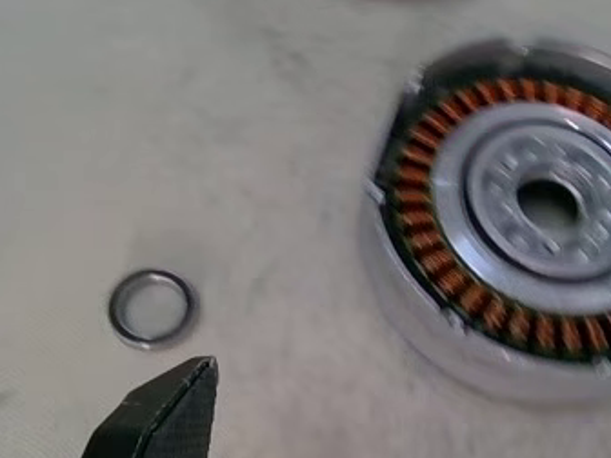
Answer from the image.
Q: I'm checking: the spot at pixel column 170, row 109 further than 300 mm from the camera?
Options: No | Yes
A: No
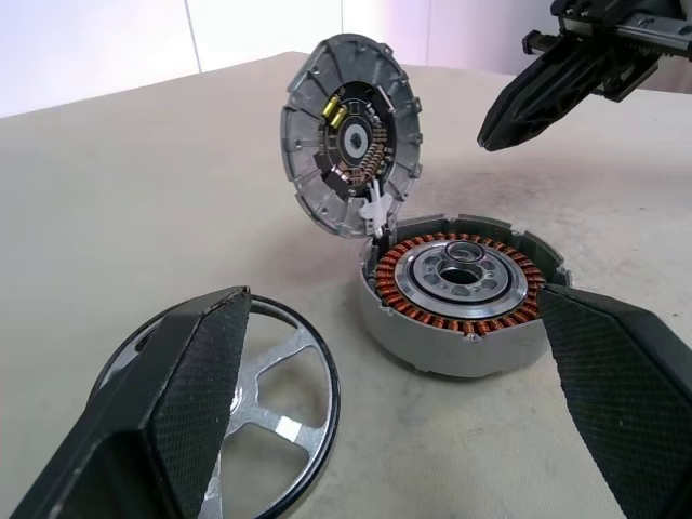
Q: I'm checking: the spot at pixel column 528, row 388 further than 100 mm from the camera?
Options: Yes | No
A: Yes
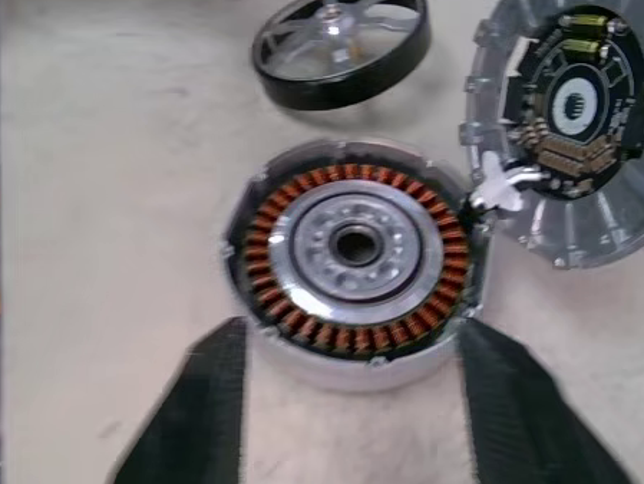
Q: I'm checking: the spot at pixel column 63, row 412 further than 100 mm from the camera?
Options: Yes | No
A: Yes
